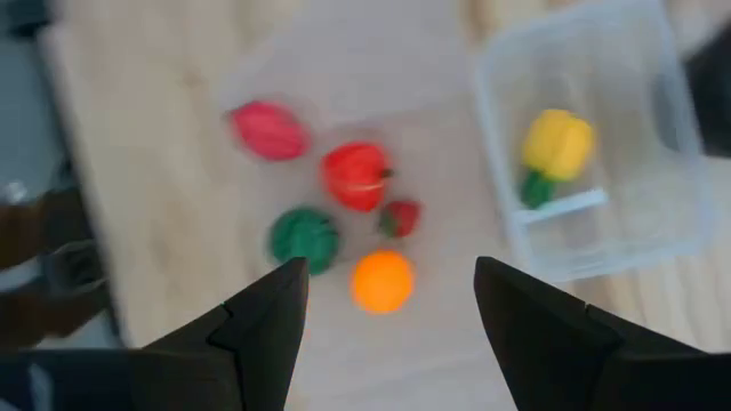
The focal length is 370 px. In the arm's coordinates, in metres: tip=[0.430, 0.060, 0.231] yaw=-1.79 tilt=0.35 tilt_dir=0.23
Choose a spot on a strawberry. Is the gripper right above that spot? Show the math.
Strawberry: pixel (399, 217)
Going straight down, the gripper lands at: (413, 218)
Offset right in the image ≈ -0.012 m
Offset up in the image ≈ 0.000 m
Image right, in the arm's axes = (cos(yaw), sin(yaw)) = (cos(-1.79), sin(-1.79)) = (-0.217, -0.976)
Image up, in the arm's axes = (-sin(yaw), cos(yaw)) = (0.976, -0.217)
Move = offset right * image right + offset up * image up = -0.012 * (-0.217, -0.976) + 0.000 * (0.976, -0.217) = (0.003, 0.012) m
New position = tip + move = (0.430, 0.060) + (0.003, 0.012) = (0.433, 0.072) m
Length of the move = sqrt(0.003^2 + 0.012^2) = 0.012 m
Lined up (within 0.02 m)? 0.012 < 0.02, so yes
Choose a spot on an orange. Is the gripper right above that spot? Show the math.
Orange: pixel (383, 281)
Going straight down, the gripper lands at: (413, 218)
Offset right in the image ≈ -0.024 m
Offset up in the image ≈ -0.052 m
Image right, in the arm's axes = (cos(yaw), sin(yaw)) = (cos(-1.79), sin(-1.79)) = (-0.217, -0.976)
Image up, in the arm's axes = (-sin(yaw), cos(yaw)) = (0.976, -0.217)
Move = offset right * image right + offset up * image up = -0.024 * (-0.217, -0.976) + (-0.052) * (0.976, -0.217) = (-0.046, 0.035) m
New position = tip + move = (0.430, 0.060) + (-0.046, 0.035) = (0.384, 0.095) m
Length of the move = sqrt((-0.046)^2 + 0.035^2) = 0.058 m
Lined up (within 0.02 m)? 0.058 >= 0.02, so no
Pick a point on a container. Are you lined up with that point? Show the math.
Container: pixel (640, 233)
Going straight down, the gripper lands at: (413, 218)
Offset right in the image ≈ 0.196 m
Offset up in the image ≈ -0.014 m
Image right, in the arm's axes = (cos(yaw), sin(yaw)) = (cos(-1.79), sin(-1.79)) = (-0.217, -0.976)
Image up, in the arm's axes = (-sin(yaw), cos(yaw)) = (0.976, -0.217)
Move = offset right * image right + offset up * image up = 0.196 * (-0.217, -0.976) + (-0.014) * (0.976, -0.217) = (-0.056, -0.188) m
New position = tip + move = (0.430, 0.060) + (-0.056, -0.188) = (0.374, -0.128) m
Length of the move = sqrt((-0.056)^2 + (-0.188)^2) = 0.196 m
Lined up (within 0.02 m)? 0.196 >= 0.02, so no
